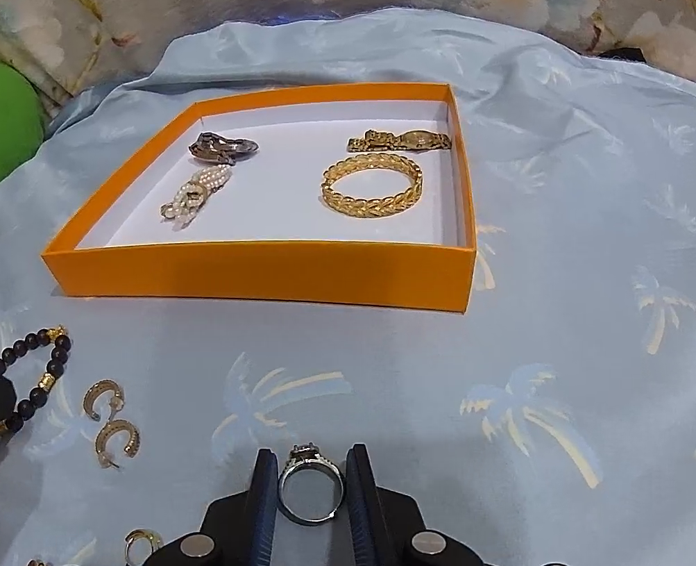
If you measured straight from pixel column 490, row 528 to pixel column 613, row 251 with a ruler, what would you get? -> 15.3 centimetres.
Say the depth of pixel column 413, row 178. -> 24.2 centimetres.
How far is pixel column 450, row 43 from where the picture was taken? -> 34.8 centimetres.
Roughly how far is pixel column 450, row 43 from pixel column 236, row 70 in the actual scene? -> 20.0 centimetres.
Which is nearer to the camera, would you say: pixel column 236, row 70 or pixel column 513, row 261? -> Pixel column 513, row 261.
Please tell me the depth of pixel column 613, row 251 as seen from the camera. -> 18.8 centimetres.
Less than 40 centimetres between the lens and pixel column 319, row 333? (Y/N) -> Y.
